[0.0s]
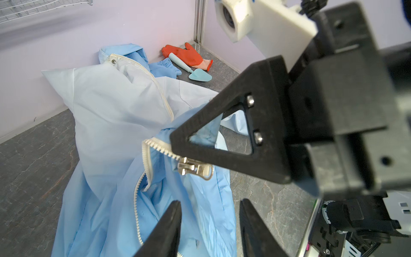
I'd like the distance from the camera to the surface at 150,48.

The depth is 0.583 meters.

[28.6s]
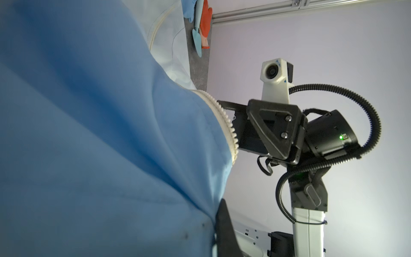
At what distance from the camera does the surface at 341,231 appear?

Close to 0.600 meters.

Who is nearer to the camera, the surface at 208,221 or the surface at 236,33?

That would be the surface at 208,221.

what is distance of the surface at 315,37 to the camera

That's 0.589 meters.

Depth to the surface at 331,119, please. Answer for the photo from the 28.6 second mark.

It's roughly 0.199 meters from the lens.

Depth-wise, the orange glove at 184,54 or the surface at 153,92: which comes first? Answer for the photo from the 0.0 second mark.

The surface at 153,92 is closer.

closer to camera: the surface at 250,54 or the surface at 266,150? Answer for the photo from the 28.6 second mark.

The surface at 266,150 is in front.

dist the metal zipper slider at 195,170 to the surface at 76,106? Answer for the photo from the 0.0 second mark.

Estimated: 0.347 meters.

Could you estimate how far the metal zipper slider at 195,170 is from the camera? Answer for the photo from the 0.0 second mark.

About 0.106 meters from the camera.

